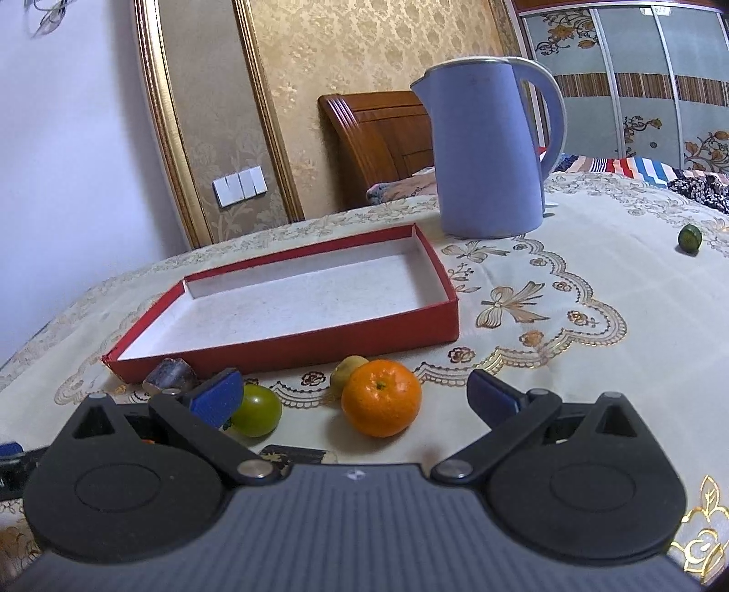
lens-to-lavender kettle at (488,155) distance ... 0.370 m
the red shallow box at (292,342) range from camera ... 0.237 m
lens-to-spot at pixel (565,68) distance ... 2.377 m
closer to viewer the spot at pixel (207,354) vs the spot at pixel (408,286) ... the spot at pixel (207,354)
